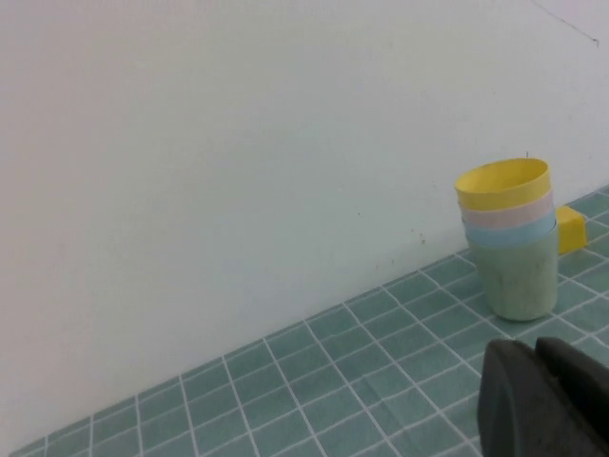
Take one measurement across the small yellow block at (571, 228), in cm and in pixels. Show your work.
Actual span ≈ 4.6 cm
Edges: (569, 207), (573, 250)
Apparent span = √((573 - 569)² + (250 - 207)²) = 43 px
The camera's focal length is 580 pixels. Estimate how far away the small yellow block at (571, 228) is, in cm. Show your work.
Distance = focal length × actual span / apparent span = 580 × 4.6 / 43 = 62.0 cm
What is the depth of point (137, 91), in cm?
54.1
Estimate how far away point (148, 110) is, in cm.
54.9
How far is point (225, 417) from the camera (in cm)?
55.2
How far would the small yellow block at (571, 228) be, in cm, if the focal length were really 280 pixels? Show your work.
Distance = focal length × actual span / apparent span = 280 × 4.6 / 43 = 30.0 cm
